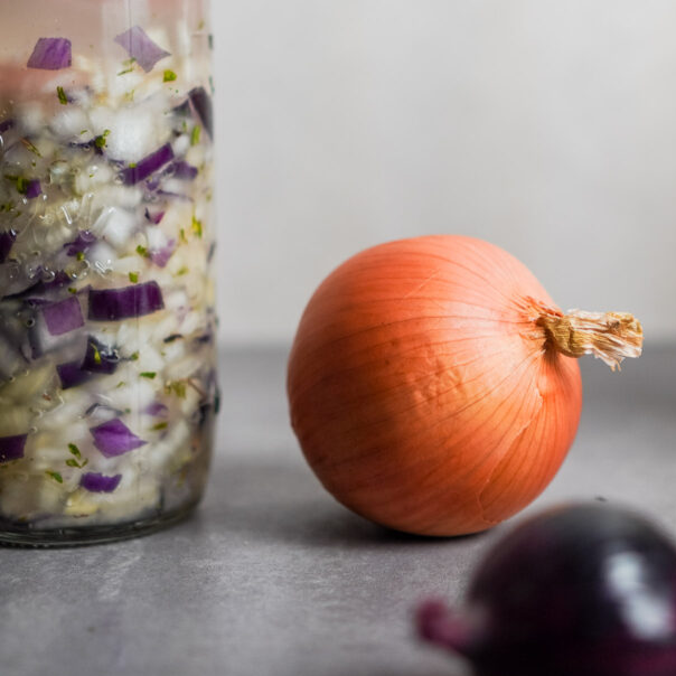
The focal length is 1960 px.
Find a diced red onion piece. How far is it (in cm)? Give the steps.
Pixel: (124, 301)
Edges: (88, 306), (160, 296)
Span in pixels = √((160 - 88)² + (306 - 296)²) = 73 px
True span ≈ 2.0 cm
Depth = focal length · true span / span in pixels = 1960 · 2.0 / 73 = 53.7 cm
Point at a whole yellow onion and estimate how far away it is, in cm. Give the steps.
Pixel: (439, 384)
Edges: (294, 425), (638, 326)
Span in pixels = √((638 - 294)² + (425 - 326)²) = 358 px
True span ≈ 9.7 cm
Depth = focal length · true span / span in pixels = 1960 · 9.7 / 358 = 53.1 cm
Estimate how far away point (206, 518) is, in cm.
57.5
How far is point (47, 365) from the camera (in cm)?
53.5
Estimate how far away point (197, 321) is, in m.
0.561
